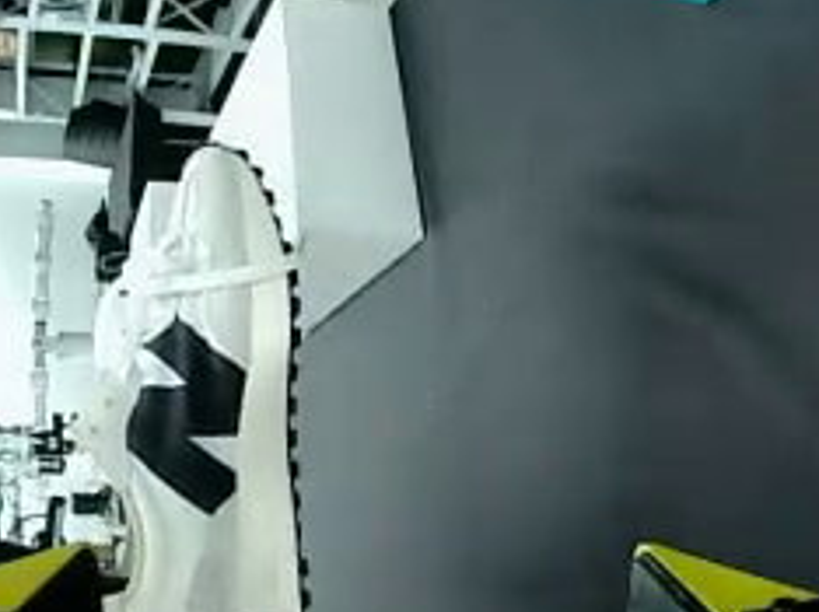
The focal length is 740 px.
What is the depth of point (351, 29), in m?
0.816
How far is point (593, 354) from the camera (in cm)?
52.3
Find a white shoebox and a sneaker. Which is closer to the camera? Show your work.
White shoebox: at (309, 110), depth ≈ 74.4 cm
Sneaker: at (187, 428), depth ≈ 35.7 cm
Compare the depths: 35.7 < 74.4
Answer: sneaker
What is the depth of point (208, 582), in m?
0.345
